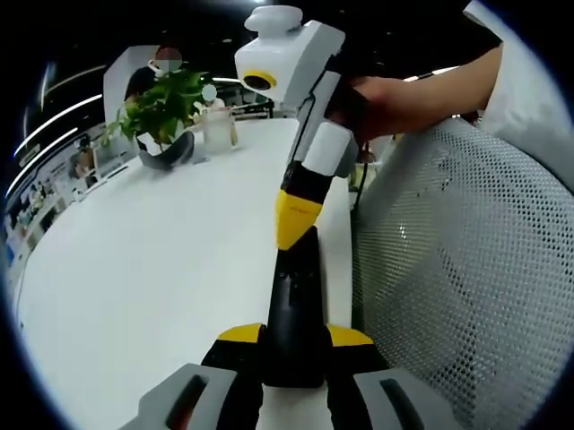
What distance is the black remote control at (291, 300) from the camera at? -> 121 mm.
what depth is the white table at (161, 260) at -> 177 mm.
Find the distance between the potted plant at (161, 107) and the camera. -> 339 mm.
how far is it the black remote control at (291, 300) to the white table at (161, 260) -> 162 mm.
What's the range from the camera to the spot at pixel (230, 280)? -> 162 mm.
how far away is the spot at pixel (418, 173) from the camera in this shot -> 141 mm.
